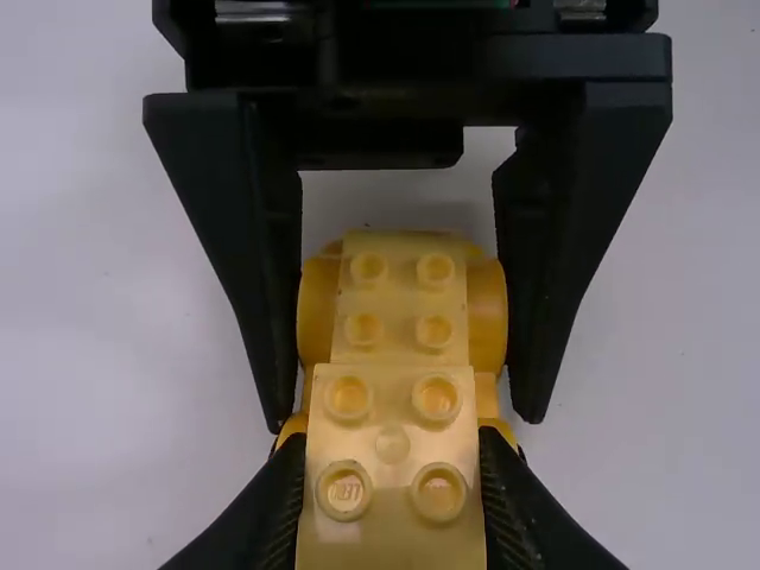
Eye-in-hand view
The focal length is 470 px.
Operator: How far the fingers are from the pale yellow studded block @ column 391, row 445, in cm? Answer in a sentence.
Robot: The pale yellow studded block @ column 391, row 445 sits 1.3 centimetres from the gripper's fingertips.
